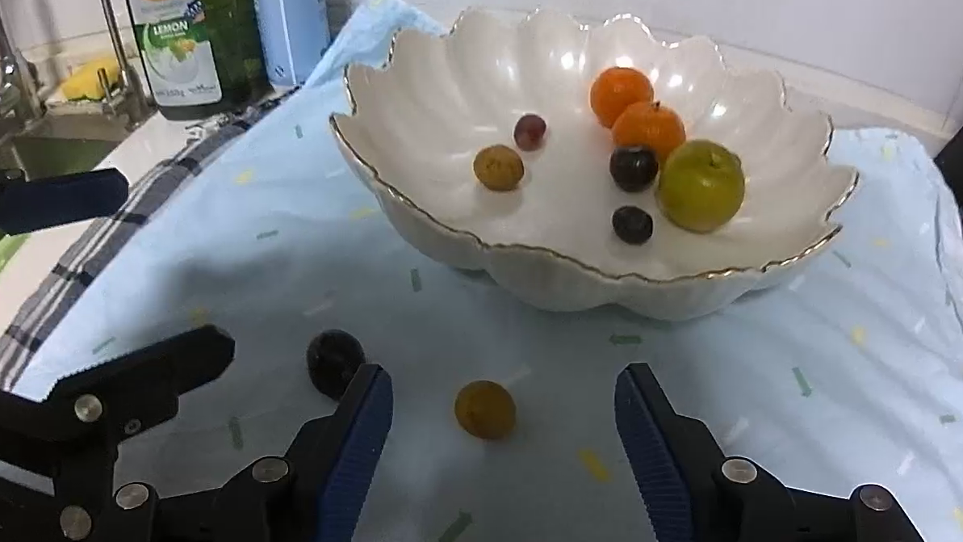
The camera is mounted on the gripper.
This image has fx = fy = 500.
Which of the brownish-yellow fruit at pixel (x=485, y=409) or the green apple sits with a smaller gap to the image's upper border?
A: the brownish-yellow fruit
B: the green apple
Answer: B: the green apple
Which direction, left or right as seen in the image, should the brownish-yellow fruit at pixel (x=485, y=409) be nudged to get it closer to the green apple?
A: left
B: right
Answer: B: right
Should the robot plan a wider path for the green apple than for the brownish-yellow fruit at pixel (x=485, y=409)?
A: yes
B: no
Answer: A: yes
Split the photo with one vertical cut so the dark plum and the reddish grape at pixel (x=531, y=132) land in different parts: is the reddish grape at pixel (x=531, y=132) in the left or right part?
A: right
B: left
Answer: A: right
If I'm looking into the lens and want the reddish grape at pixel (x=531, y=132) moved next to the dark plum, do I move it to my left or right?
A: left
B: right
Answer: B: right
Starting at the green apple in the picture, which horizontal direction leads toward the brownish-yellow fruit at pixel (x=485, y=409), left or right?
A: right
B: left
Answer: B: left
